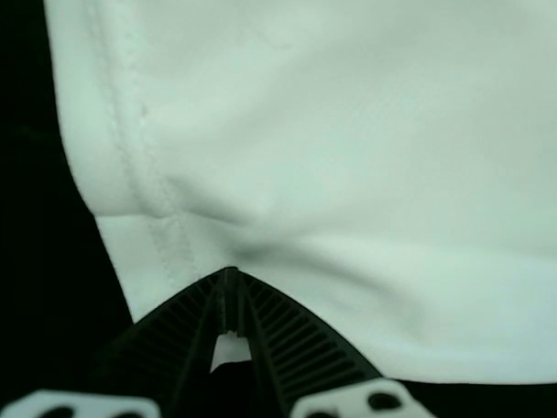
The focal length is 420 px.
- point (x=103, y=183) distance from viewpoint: 0.139 metres
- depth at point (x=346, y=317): 0.156 metres
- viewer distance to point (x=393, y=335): 0.157 metres
